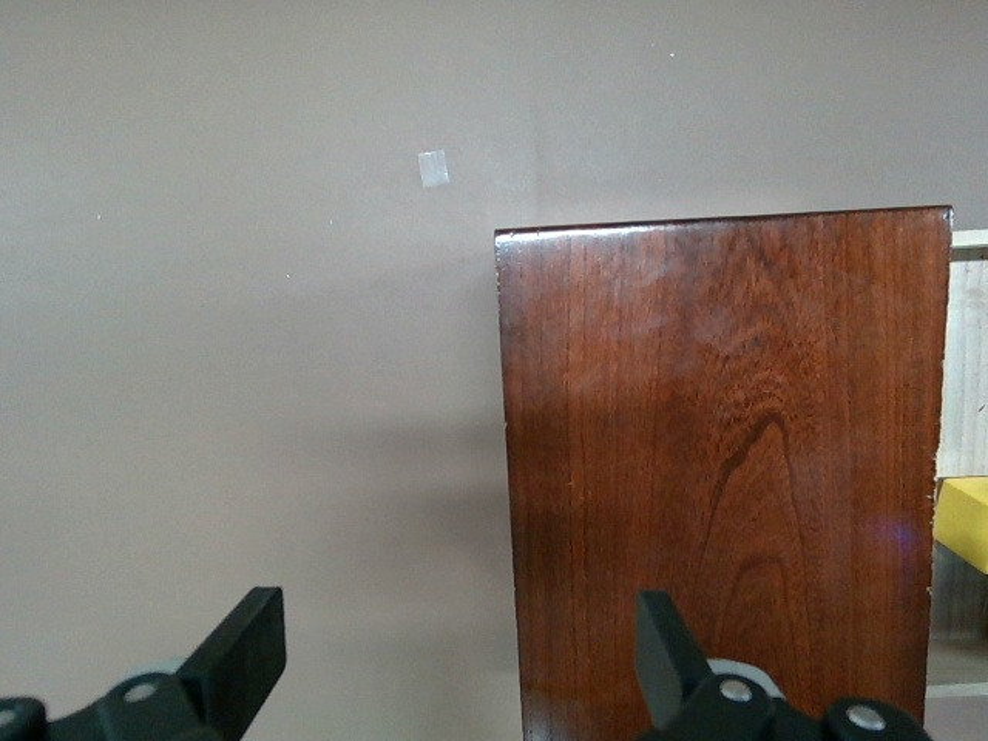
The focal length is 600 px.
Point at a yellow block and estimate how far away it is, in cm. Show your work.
Location: (962, 505)
Endpoints: (960, 479), (960, 556)
Size in pixels = 556 - 479 = 77 px
Real size ≈ 5.4 cm
Distance from the camera = focal length · real size / size in pixels = 600 · 5.4 / 77 = 42.1 cm
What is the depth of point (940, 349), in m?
0.338
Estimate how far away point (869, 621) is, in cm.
36.4
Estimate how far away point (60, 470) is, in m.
0.586
